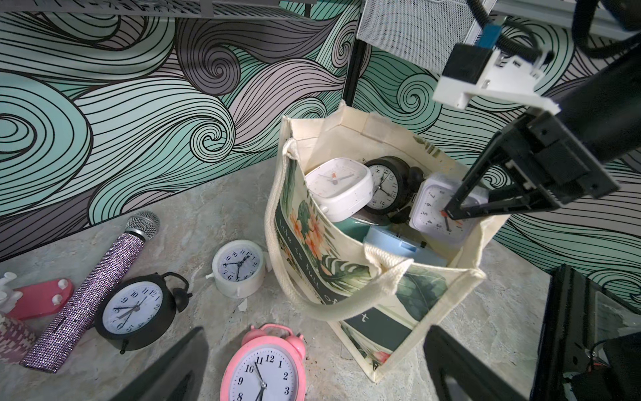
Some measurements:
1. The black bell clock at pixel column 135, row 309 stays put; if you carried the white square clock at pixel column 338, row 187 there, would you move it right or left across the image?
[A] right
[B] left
[B] left
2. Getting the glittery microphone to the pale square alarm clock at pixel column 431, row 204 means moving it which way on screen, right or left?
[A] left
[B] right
[B] right
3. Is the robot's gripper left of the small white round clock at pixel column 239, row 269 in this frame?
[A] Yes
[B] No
[B] No
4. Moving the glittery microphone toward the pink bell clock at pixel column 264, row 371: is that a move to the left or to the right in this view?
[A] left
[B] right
[B] right
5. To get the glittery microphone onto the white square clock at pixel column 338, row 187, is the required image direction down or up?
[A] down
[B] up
[B] up
